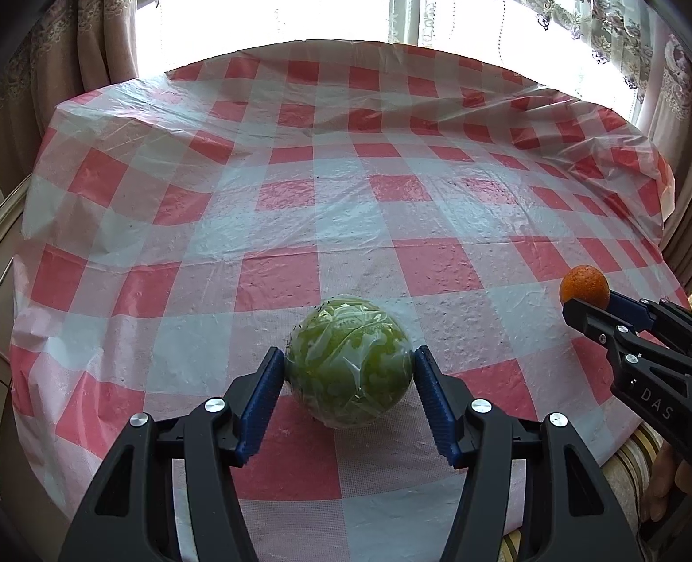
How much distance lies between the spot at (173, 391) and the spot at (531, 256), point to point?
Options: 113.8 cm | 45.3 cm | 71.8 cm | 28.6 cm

28.6 cm

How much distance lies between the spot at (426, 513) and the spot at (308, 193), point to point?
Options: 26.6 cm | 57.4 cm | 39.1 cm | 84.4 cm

26.6 cm

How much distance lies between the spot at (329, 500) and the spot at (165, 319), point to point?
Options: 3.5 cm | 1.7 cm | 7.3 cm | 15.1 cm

15.1 cm

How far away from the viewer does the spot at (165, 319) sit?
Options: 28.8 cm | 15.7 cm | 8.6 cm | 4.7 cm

15.7 cm

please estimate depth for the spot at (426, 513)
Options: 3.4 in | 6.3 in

3.4 in

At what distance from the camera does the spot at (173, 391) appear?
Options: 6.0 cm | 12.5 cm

12.5 cm

